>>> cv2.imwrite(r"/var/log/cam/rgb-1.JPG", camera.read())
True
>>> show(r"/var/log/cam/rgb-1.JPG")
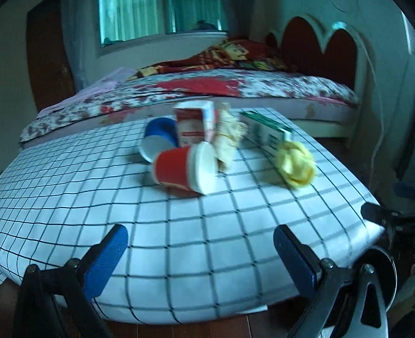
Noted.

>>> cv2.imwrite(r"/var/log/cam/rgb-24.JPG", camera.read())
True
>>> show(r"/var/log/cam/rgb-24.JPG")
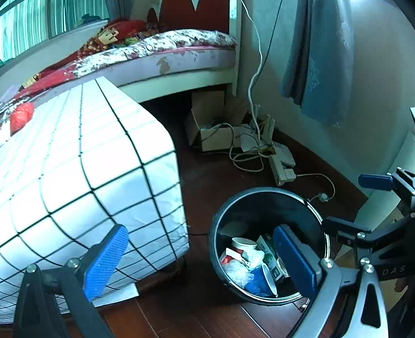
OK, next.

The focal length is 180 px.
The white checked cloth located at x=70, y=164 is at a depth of 11 cm.
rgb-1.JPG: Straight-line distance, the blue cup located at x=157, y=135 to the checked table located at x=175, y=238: 17 cm.
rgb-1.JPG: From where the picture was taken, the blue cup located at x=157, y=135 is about 27 cm away.
